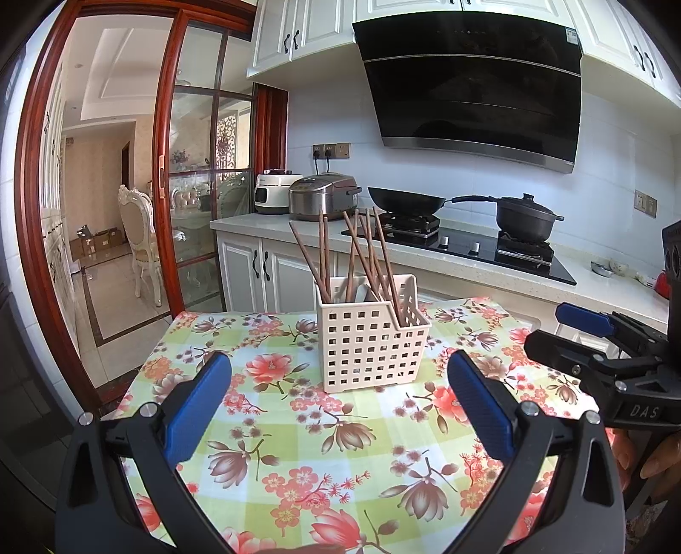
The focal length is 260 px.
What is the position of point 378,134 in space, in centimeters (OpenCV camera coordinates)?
(20.6, -77.2, 122.6)

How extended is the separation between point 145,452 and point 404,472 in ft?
0.926

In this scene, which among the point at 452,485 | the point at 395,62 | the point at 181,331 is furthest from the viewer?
the point at 395,62

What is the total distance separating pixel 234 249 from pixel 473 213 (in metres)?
1.163

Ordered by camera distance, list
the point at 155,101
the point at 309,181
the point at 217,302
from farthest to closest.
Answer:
the point at 155,101
the point at 217,302
the point at 309,181

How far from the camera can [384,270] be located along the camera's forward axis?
2.622 feet

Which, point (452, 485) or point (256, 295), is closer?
point (452, 485)

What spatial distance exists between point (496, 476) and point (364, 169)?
139.9cm

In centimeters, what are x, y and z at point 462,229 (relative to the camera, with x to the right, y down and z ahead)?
(56.7, -23.7, 110.5)

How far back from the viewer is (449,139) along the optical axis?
95.0cm

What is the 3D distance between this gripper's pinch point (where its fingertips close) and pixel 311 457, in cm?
21.2

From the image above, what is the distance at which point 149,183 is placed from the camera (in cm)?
360.0

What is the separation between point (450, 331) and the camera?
1.676ft

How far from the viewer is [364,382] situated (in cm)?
35.5

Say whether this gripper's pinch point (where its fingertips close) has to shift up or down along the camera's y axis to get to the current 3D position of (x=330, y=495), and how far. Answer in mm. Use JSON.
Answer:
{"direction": "down", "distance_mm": 190}

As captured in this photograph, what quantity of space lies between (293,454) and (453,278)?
0.600m

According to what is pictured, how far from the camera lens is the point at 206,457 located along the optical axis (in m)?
0.230

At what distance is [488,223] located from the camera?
1073 mm

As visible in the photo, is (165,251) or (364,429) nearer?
(364,429)

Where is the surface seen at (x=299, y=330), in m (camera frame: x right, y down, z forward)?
(-0.079, 0.099, 0.509)

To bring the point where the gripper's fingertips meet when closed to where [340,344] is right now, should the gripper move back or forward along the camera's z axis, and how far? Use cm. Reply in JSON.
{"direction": "forward", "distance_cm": 18.9}

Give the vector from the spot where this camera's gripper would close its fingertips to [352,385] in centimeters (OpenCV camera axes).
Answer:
(1.9, 11.4, 22.3)

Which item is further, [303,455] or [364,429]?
[364,429]

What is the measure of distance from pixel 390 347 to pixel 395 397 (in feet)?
0.271

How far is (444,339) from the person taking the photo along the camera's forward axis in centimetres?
48.3

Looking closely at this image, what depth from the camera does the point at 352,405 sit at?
1.097 ft

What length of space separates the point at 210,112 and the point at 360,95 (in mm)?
867
